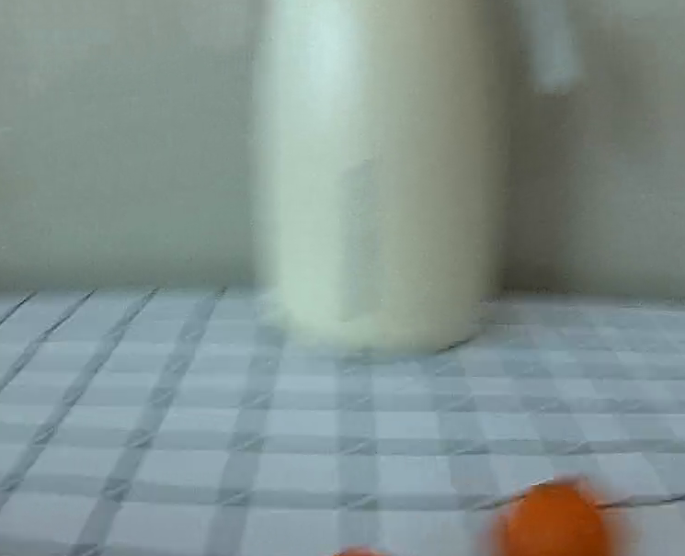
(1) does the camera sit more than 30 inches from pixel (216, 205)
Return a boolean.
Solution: false
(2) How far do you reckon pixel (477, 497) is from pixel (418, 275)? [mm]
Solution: 137 millimetres
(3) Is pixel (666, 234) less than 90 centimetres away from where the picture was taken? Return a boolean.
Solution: true
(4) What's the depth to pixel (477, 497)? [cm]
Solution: 25.2 centimetres
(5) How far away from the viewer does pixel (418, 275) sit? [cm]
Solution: 36.0 centimetres
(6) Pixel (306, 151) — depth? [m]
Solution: 0.354 metres
